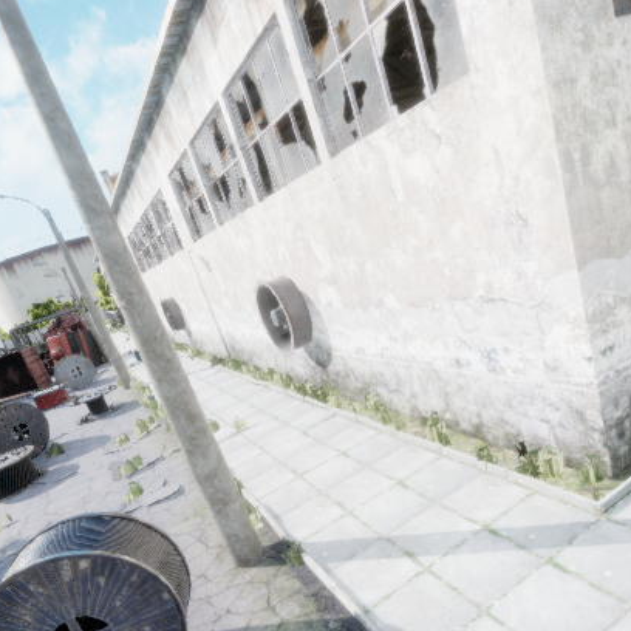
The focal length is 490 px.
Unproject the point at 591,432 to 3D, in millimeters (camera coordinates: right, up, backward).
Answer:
(3673, -1566, -6248)

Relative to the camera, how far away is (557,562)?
5132mm

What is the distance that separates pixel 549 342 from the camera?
6427 millimetres

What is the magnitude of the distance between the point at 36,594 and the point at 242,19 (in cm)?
1059

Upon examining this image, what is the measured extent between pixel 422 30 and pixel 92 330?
3091cm

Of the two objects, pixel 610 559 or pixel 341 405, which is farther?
pixel 341 405

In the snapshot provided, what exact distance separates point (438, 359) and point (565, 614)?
15.8 ft

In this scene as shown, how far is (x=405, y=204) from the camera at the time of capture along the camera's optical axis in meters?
8.16

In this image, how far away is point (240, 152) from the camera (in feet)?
43.7

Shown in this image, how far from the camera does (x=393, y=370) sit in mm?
10277

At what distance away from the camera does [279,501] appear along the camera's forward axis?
28.3 ft

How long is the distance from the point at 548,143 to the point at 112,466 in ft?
41.3

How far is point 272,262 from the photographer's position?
14.1 metres

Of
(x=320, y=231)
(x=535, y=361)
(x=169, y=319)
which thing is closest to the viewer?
(x=535, y=361)

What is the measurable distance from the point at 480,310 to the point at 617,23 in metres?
3.64

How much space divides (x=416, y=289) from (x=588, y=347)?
10.7 ft

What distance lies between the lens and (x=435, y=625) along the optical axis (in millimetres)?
4834

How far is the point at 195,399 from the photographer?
6.86m

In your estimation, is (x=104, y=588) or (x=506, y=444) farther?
(x=506, y=444)

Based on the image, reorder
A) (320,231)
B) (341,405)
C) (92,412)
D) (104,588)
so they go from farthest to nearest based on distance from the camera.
(92,412)
(341,405)
(320,231)
(104,588)

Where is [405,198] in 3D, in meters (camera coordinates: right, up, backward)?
(1.45, 1.79, -8.11)

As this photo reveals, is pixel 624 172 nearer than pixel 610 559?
No

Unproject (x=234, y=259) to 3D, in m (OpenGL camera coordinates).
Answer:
(-2.66, 1.74, -16.98)
